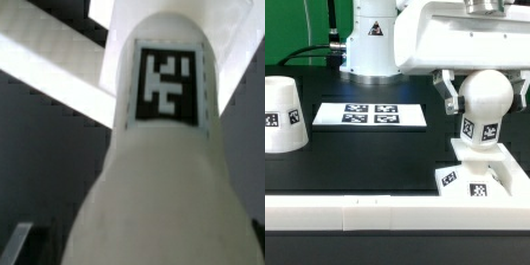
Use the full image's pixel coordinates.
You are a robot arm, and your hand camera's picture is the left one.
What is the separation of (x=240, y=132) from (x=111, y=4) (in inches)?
5.66

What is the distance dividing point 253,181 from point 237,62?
133 mm

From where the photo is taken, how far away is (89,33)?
0.18m

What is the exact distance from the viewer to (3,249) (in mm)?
357

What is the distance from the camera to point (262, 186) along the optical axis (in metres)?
0.24

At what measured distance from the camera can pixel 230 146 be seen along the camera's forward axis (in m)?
0.22

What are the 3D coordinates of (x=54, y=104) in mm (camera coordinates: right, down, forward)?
(-76, -15, 211)

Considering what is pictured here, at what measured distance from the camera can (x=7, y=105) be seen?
8.60 inches

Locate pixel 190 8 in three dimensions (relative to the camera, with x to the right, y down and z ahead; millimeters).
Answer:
(27, -33, 100)

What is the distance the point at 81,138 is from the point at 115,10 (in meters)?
0.14

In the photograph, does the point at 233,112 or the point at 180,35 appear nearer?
the point at 180,35

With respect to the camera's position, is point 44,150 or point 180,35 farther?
point 44,150

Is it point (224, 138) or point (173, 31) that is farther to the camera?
point (224, 138)

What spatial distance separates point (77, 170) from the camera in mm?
252

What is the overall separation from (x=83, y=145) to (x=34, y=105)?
0.170 feet

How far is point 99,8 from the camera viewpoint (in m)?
0.16

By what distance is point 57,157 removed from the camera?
0.803 feet
